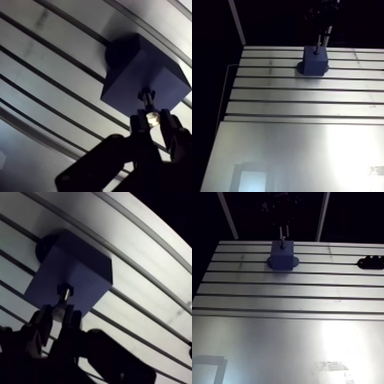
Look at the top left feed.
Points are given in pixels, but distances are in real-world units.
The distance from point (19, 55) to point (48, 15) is 8.2 centimeters.
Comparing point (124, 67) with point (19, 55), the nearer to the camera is point (124, 67).
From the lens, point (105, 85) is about 23.5 centimeters away.
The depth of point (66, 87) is 31.2 centimeters.
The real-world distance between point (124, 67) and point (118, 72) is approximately 1.6 centimeters.
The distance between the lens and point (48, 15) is 24.8 centimeters.
